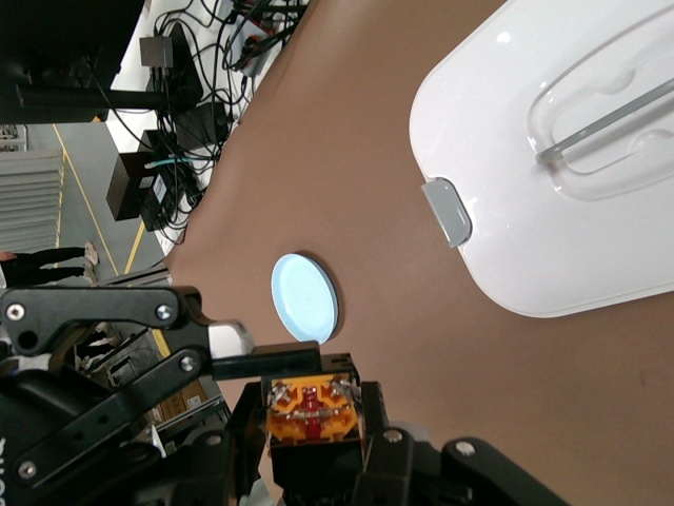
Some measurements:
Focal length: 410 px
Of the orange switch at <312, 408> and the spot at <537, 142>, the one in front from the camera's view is the orange switch at <312, 408>.
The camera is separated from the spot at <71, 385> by six inches.
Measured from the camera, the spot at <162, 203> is forty-three inches away.
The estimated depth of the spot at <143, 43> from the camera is thirty-six inches.
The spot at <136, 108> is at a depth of thirty-six inches.
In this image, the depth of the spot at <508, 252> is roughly thirteen inches.
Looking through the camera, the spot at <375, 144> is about twenty-four inches away.
